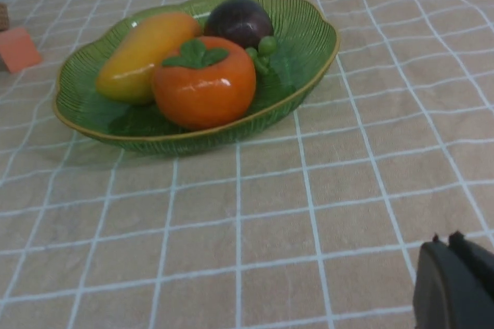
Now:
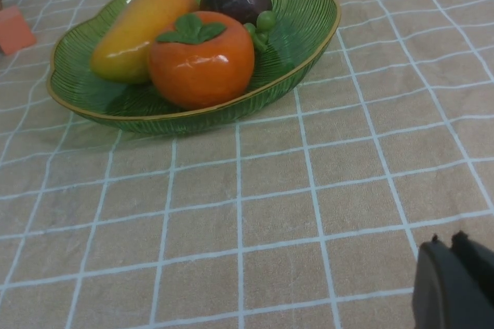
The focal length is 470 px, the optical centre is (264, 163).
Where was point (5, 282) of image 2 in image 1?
[5, 296]
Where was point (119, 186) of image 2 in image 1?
[120, 203]
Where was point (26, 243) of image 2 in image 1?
[26, 259]
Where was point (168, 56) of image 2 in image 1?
[172, 77]
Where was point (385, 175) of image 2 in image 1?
[382, 196]
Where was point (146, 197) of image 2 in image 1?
[146, 215]
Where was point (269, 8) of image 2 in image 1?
[271, 33]
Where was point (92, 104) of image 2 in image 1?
[95, 122]
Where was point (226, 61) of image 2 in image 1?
[228, 85]
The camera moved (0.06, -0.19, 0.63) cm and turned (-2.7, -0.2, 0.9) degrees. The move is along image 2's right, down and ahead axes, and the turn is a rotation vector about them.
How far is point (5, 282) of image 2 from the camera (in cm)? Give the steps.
In image 1: (5, 296)
Lens distortion: small
Corrected for the turn = (5, 296) rotated by (2.7, 0.2, -0.9) degrees = (12, 276)
Disparity in x = 12 - 5 = 7 px, too small to triangulate
Estimated depth ≈ 29.2 cm
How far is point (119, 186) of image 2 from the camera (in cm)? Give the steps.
In image 1: (120, 203)
Lens distortion: small
Corrected for the turn = (120, 203) rotated by (2.7, 0.2, -0.9) degrees = (123, 183)
Disparity in x = 123 - 119 = 4 px, too small to triangulate
Estimated depth ≈ 33.9 cm
